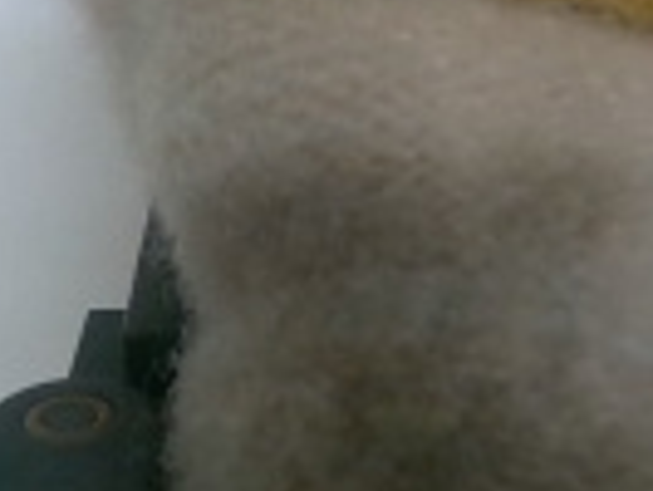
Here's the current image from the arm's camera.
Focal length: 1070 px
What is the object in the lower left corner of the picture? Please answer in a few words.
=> Dark gripper part with a ring marking
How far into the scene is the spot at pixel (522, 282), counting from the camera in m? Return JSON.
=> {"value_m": 0.066}
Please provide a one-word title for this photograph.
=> Fuzzy
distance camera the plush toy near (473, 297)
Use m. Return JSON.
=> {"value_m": 0.065}
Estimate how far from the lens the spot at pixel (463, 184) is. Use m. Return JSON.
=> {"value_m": 0.067}
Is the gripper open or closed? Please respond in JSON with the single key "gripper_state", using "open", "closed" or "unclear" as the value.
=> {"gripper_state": "unclear"}
